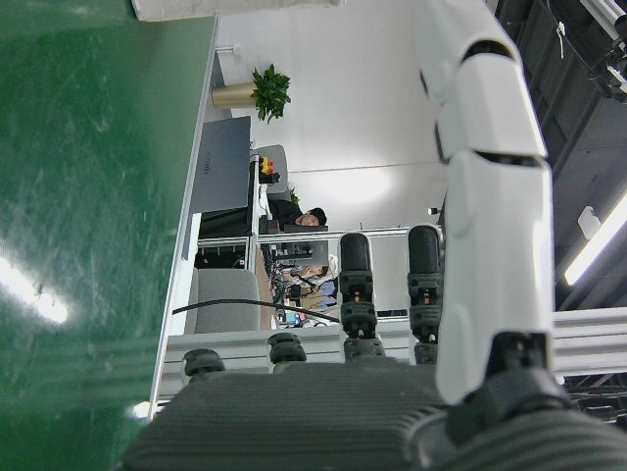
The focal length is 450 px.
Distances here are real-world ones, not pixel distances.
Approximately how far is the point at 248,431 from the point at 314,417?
1.2cm

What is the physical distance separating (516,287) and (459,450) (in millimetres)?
27

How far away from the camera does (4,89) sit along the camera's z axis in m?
0.18

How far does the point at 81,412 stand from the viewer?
8.71 inches

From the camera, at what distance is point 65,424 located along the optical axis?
0.21m

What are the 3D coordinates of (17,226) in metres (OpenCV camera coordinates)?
(-0.120, -0.005, 0.183)

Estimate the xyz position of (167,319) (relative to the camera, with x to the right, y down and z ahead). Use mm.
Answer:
(-116, 63, 358)

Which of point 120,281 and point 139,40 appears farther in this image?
point 139,40

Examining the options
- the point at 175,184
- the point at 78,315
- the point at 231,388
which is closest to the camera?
the point at 231,388

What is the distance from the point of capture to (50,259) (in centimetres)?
20.4

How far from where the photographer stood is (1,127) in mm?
177

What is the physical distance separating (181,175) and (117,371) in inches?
8.30

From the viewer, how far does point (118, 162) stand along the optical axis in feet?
0.93

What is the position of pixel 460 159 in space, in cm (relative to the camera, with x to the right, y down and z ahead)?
(2.7, -1.5, 8.4)

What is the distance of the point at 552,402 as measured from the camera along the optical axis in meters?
0.07

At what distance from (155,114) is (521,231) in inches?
13.30

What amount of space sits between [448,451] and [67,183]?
0.22 meters

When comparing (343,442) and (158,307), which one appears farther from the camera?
(158,307)

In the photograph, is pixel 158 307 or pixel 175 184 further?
pixel 175 184

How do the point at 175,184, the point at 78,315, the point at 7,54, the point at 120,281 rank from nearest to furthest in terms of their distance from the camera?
the point at 7,54 → the point at 78,315 → the point at 120,281 → the point at 175,184

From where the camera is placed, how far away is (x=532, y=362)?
0.07 m

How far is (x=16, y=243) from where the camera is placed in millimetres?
181
